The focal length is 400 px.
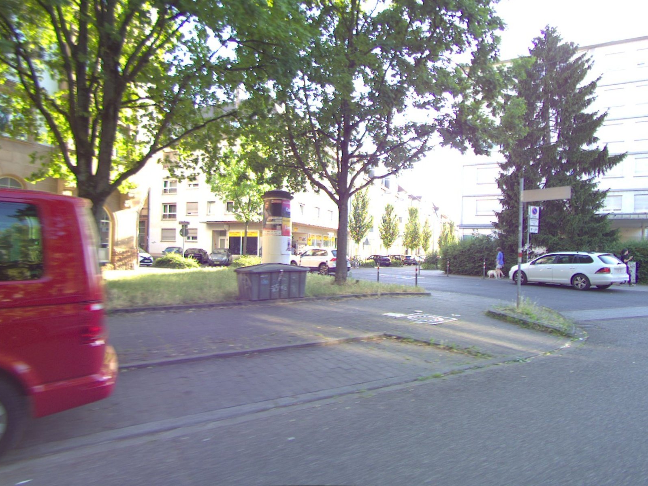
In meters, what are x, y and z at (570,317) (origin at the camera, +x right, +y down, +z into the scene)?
(5.83, 1.71, 9.60)

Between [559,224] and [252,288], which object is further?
[559,224]

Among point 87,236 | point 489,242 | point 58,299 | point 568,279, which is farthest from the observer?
point 489,242

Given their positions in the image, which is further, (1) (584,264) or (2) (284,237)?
(2) (284,237)

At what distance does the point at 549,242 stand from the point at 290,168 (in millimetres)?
15197

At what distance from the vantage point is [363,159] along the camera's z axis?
12.9 m

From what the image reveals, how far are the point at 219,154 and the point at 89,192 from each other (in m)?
6.58

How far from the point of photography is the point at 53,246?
293 centimetres

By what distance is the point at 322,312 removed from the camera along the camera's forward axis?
851cm

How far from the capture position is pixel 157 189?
44.5 meters

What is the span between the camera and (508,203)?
2539 centimetres

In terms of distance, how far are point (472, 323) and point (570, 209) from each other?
18.2 meters

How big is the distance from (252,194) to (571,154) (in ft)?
74.8

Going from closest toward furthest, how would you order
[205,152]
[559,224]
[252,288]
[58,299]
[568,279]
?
1. [58,299]
2. [252,288]
3. [205,152]
4. [568,279]
5. [559,224]

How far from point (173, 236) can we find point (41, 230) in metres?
43.1

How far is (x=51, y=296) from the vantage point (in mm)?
2875

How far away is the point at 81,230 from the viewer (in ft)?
10.6

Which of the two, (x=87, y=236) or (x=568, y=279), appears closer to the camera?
(x=87, y=236)

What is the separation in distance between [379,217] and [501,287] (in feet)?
170

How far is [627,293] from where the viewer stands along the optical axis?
46.4ft

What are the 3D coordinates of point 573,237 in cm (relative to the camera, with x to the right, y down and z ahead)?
(1319, -30, 2143)

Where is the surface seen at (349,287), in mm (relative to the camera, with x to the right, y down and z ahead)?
(728, 1237, 11470)

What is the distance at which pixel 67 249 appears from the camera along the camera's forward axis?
2.97 meters
